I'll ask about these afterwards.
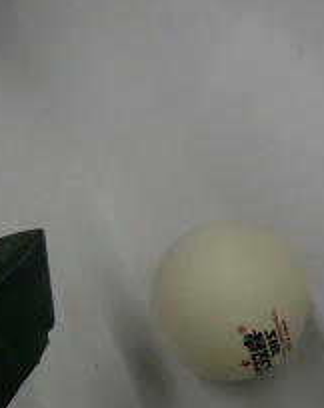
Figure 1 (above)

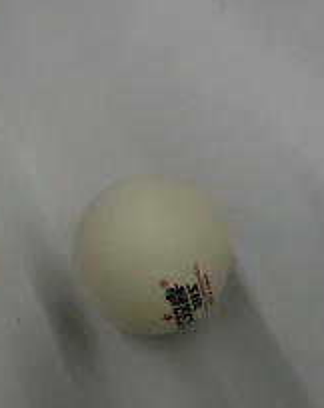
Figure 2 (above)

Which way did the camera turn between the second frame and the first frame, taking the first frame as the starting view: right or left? Right
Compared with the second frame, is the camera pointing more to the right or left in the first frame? Left
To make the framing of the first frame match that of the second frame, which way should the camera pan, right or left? Right
